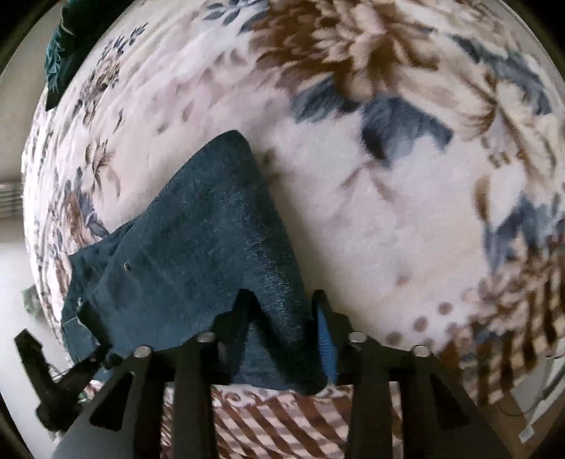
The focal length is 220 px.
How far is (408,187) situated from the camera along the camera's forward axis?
13.3 cm

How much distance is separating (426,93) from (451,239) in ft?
0.387

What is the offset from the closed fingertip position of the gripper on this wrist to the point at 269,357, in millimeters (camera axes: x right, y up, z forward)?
(-9, -47, 9)

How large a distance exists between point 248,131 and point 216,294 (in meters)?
0.129

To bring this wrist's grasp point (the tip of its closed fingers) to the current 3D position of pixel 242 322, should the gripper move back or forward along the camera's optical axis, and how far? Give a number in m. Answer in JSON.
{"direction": "back", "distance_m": 0.027}

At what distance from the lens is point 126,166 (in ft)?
0.668

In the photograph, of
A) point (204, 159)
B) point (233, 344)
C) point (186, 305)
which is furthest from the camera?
point (186, 305)

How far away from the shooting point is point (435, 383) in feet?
0.155

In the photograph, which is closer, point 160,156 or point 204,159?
point 204,159

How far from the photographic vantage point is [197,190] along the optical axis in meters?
0.136

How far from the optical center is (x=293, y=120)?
14.8 centimetres

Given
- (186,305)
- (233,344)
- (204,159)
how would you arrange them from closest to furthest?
(233,344) < (204,159) < (186,305)

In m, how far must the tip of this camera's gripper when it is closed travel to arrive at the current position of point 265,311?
0.013

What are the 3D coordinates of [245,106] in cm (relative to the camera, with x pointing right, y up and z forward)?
(-2.9, 11.1, 15.5)

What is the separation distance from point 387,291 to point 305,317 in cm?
6.9

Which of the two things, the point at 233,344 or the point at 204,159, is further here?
the point at 204,159

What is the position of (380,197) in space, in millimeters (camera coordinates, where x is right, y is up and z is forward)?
(70, 29, 140)

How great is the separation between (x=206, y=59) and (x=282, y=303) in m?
0.240

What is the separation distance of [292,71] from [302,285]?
0.168 meters

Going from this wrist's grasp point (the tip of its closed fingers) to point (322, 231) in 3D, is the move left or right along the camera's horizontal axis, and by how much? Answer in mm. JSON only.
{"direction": "right", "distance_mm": 29}

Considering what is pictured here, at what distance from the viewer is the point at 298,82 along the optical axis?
0.141 meters

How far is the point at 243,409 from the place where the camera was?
0.205m

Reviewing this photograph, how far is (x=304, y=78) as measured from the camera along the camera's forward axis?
0.140 metres

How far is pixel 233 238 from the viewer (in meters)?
0.134

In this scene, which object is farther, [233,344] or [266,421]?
[266,421]

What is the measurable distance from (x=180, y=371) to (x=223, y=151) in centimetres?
12.1

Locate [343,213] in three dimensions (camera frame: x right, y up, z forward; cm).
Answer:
(4.4, 1.9, 14.9)
